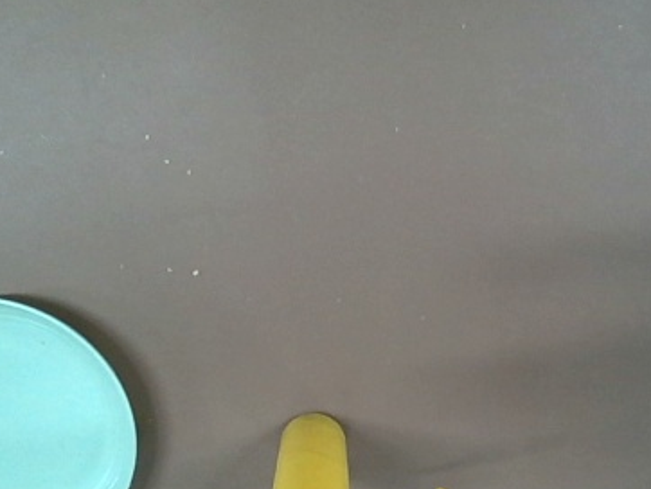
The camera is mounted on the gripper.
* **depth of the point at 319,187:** 0.479 metres
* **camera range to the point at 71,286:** 0.497 metres
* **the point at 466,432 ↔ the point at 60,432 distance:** 0.296 metres
